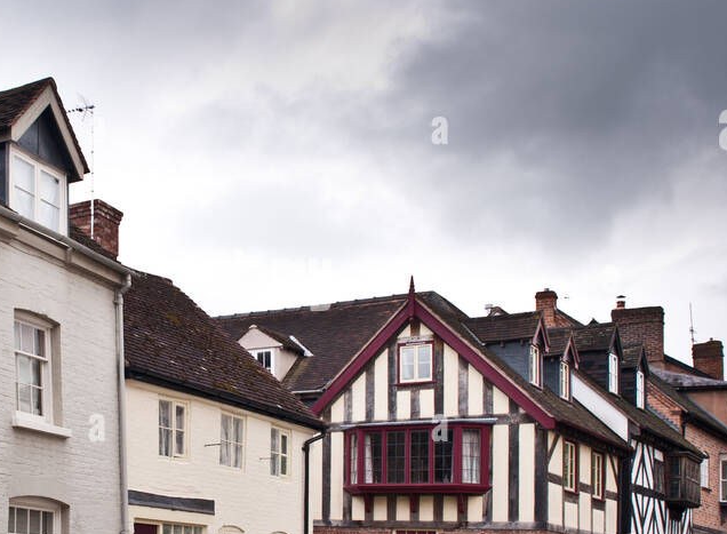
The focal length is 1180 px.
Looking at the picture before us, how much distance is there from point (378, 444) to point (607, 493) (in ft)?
29.4

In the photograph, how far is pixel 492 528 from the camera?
108 ft

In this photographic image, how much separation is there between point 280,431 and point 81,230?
6035mm

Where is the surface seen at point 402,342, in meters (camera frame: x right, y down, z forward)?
(1.13, 2.20, 34.32)

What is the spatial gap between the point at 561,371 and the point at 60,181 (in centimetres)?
2312

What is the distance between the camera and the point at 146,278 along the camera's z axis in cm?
2576

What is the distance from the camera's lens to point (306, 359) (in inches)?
1501

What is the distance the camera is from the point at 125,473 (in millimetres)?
18779

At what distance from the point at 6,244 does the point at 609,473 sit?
1062 inches

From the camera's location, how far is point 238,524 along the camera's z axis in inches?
895

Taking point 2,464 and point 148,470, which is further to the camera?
point 148,470

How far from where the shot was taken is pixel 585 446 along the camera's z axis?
36.8m

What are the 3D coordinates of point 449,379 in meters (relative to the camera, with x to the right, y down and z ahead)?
(2.44, 3.19, 33.58)

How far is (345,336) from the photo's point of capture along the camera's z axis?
3895 cm

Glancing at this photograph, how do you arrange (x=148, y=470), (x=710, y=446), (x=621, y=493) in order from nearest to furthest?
1. (x=148, y=470)
2. (x=621, y=493)
3. (x=710, y=446)

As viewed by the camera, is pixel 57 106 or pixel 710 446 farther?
pixel 710 446

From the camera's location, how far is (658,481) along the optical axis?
45.1 meters

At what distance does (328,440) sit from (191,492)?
1441 centimetres

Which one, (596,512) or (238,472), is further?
(596,512)

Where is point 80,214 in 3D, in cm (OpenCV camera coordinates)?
(-587, -110, 2420)

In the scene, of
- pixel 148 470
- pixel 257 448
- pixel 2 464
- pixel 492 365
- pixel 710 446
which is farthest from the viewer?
pixel 710 446

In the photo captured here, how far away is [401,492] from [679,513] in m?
19.0

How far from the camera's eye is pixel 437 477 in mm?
33112
